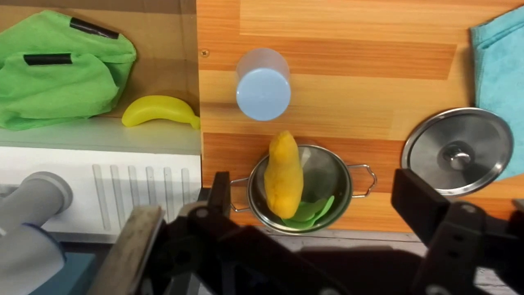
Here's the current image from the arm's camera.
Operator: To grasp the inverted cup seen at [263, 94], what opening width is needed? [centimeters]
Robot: 3.6 centimeters
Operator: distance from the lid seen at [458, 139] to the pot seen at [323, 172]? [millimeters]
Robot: 131 millimeters
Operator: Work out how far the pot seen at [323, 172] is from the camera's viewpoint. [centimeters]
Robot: 29.0 centimeters
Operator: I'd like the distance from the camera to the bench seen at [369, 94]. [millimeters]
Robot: 277 millimeters
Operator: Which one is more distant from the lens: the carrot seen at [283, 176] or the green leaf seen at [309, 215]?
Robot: The green leaf
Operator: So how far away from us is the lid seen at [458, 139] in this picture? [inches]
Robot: 11.2 inches
